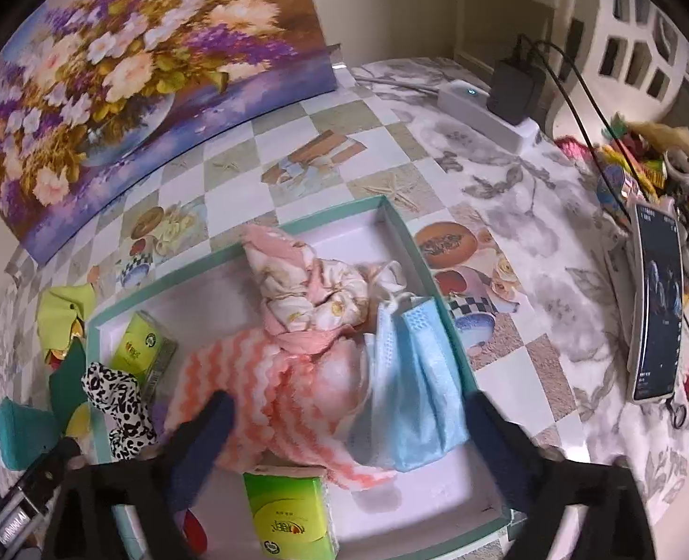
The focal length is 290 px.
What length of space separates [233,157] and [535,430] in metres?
0.381

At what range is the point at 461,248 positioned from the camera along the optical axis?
209mm

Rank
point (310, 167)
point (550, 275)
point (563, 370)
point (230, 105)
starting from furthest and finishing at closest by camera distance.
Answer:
1. point (230, 105)
2. point (310, 167)
3. point (550, 275)
4. point (563, 370)

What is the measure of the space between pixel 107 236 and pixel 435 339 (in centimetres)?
39.9

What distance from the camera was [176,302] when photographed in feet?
0.720

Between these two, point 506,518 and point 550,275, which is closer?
point 506,518

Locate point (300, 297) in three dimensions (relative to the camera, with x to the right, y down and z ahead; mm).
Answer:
(-24, 10, 157)

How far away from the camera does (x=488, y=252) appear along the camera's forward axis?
0.668ft

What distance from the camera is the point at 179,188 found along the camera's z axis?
0.288 m

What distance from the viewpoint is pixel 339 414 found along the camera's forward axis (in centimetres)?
13.6

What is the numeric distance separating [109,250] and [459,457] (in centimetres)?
41.9

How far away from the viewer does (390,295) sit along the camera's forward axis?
0.162m

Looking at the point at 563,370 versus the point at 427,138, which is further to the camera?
the point at 427,138

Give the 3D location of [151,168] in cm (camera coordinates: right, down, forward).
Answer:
(-26.6, -16.2, 31.7)

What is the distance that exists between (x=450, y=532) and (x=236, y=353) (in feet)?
0.584

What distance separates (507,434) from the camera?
0.067 metres

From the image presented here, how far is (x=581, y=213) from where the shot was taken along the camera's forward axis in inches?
8.27

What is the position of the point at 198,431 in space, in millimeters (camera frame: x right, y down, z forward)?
(-46, 46, 72)

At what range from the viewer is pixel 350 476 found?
0.413 ft

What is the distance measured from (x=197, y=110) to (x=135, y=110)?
8.9 cm

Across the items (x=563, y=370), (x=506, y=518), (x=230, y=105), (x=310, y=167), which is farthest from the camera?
(x=230, y=105)

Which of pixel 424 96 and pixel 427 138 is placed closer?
pixel 427 138

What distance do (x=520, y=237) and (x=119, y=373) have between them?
32.0cm
